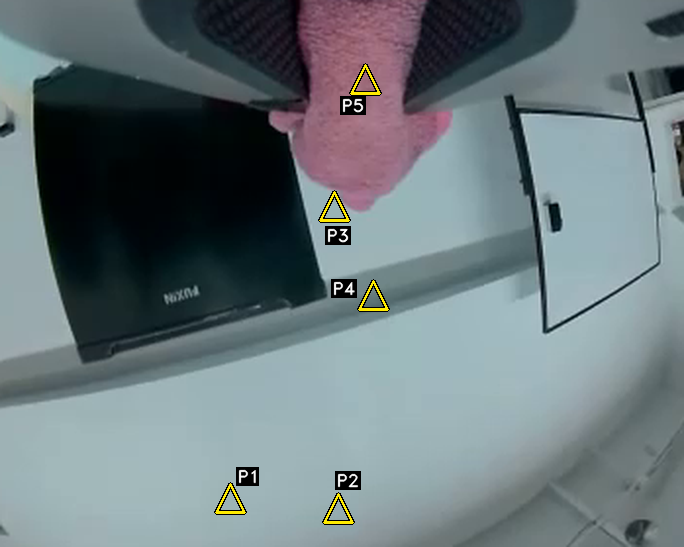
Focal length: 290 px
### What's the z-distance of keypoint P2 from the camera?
About 1062 mm.

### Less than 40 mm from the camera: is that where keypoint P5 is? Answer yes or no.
no

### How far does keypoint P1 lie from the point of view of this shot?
I'd estimate 948 mm.

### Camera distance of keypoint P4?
1134 mm.

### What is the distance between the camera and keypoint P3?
1054 mm or so.

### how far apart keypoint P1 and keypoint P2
~440 mm

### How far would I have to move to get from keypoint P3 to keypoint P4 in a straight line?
Roughly 369 mm.

